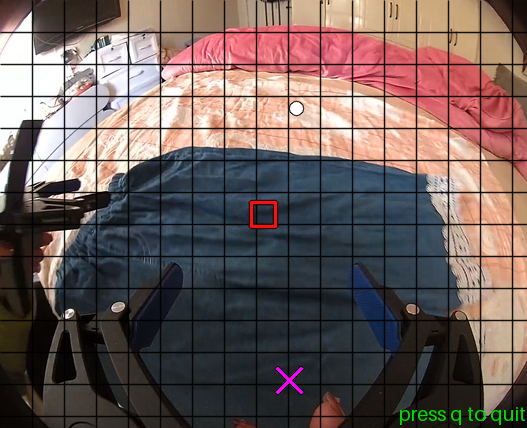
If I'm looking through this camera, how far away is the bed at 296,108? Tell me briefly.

Estimated at 38.0 cm.

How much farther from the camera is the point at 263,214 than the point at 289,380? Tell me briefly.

The point at 263,214 sits 9.3 cm further back.

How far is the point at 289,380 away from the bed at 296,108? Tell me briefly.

Roughly 43.4 cm.

